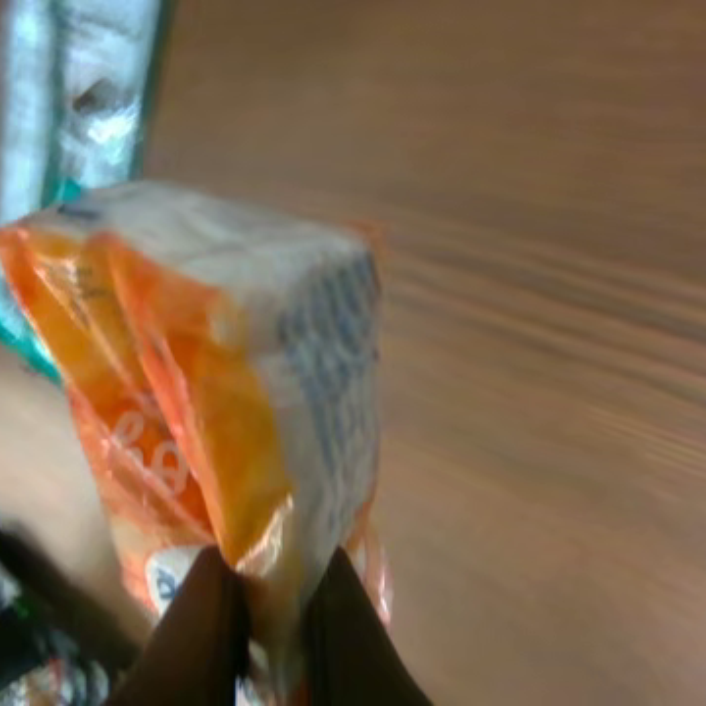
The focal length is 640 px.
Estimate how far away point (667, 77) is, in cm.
19.2
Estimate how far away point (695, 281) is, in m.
0.20
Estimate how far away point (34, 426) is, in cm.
50.7
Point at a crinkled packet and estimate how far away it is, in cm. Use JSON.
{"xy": [197, 297], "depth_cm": 7.5}
